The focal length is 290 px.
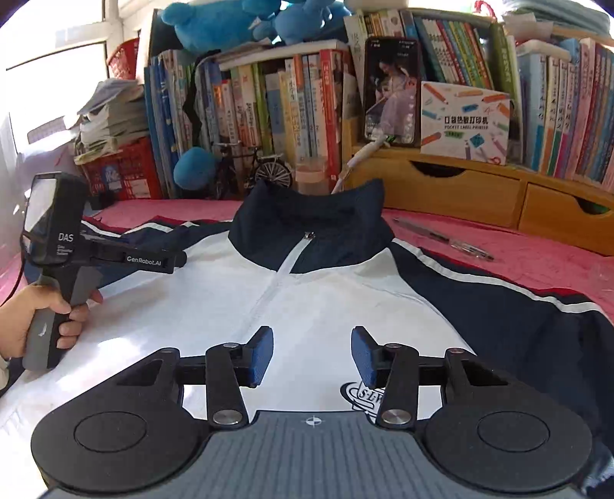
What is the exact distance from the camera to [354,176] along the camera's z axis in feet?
1.166

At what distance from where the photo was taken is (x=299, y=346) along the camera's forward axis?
0.646 ft

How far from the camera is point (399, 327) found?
196 mm

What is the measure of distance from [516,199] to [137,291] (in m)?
0.450

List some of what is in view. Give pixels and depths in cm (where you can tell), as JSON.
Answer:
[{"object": "chest logo", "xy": [365, 395]}, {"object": "pen", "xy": [441, 240], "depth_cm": 31.4}]

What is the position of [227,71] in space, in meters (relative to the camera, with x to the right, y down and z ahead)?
(-0.134, -0.302, 0.361)

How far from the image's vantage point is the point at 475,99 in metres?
0.251

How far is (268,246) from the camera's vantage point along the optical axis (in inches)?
11.94

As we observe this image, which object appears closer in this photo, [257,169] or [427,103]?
[427,103]

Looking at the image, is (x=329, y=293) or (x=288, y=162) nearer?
(x=329, y=293)

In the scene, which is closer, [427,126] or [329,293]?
[329,293]

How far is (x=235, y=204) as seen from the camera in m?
0.435

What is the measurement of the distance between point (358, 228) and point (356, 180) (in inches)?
3.58

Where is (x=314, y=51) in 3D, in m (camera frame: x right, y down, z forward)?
(0.001, -0.281, 0.305)

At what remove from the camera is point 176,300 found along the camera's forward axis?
0.798ft

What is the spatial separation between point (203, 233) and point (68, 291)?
0.175 m

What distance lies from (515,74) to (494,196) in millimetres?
180

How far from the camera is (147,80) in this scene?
35.9cm
